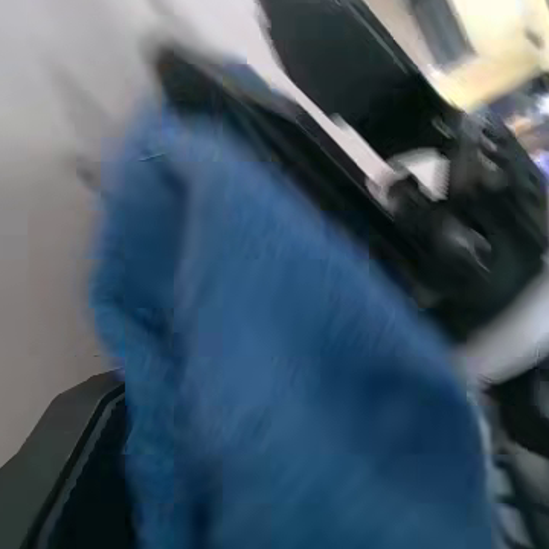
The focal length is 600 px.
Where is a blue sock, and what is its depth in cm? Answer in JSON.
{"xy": [290, 471], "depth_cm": 7.2}
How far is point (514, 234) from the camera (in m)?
0.14
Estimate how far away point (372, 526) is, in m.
0.08
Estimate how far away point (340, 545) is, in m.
0.07
